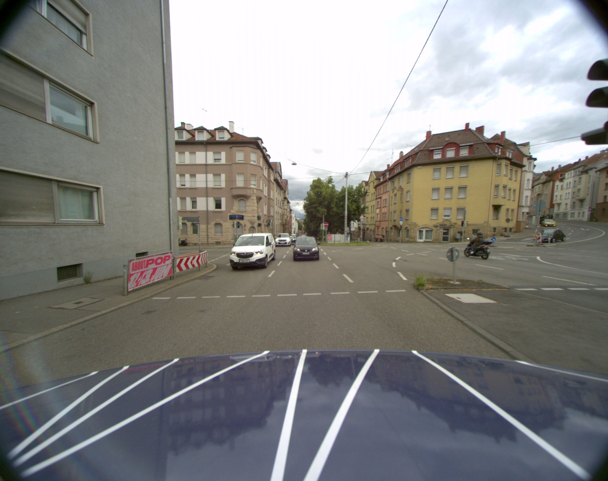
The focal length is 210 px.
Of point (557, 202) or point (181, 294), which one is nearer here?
point (181, 294)

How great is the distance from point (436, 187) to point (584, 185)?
57.8 meters

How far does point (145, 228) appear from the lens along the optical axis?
9206 mm

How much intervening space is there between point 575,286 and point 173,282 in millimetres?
12594

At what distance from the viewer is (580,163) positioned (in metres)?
58.9

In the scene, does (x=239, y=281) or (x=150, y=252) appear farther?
(x=150, y=252)

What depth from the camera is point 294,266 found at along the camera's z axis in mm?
11490

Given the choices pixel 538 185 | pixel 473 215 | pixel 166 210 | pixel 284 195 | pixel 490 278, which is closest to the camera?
pixel 490 278

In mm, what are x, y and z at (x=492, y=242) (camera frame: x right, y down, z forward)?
(10623, -44, 12083)

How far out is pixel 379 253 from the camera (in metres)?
15.3

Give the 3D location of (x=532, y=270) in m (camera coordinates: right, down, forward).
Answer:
(9.31, 1.12, 8.76)

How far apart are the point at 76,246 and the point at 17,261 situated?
1359 mm

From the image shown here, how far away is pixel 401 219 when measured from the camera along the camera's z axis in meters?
36.3

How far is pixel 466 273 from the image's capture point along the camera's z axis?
319 inches

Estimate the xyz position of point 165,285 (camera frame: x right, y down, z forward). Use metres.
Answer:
(-4.95, 1.51, 7.57)

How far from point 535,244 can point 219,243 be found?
3611 cm

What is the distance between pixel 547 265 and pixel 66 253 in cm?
1924

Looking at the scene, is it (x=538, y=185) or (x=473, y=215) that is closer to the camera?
(x=473, y=215)

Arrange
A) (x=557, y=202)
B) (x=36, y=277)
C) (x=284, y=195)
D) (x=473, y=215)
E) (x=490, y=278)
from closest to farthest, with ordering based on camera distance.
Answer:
1. (x=36, y=277)
2. (x=490, y=278)
3. (x=473, y=215)
4. (x=284, y=195)
5. (x=557, y=202)

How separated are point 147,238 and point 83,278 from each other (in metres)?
2.98

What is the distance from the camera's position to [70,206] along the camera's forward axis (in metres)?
6.59

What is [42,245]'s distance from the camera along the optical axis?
5640 mm

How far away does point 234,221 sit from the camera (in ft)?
97.3
